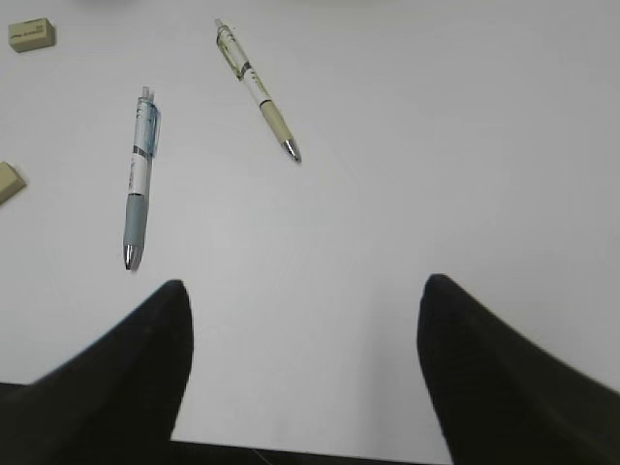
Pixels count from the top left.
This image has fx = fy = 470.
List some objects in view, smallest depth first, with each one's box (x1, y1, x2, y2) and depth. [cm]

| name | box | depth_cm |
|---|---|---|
| small tan block | [0, 162, 26, 204] | 34.8 |
| blue and white pen | [123, 87, 159, 270] | 36.7 |
| beige and white pen | [215, 18, 301, 163] | 38.7 |
| small tan block | [9, 17, 56, 52] | 39.0 |

